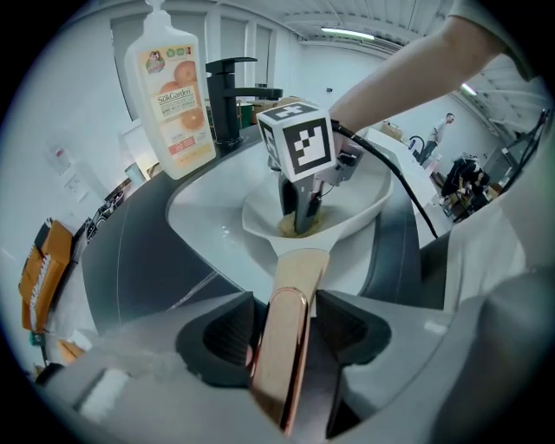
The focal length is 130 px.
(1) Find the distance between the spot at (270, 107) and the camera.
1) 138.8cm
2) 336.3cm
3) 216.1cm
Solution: 3
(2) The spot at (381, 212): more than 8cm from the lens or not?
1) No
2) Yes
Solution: 2
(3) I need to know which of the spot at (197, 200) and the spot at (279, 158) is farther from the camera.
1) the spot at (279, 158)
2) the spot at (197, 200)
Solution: 2
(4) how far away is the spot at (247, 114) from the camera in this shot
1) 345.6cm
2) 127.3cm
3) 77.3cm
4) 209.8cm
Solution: 4
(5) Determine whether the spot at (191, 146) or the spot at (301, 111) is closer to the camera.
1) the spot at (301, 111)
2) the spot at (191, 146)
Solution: 1
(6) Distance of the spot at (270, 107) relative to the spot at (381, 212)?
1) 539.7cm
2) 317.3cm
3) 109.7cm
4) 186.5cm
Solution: 2
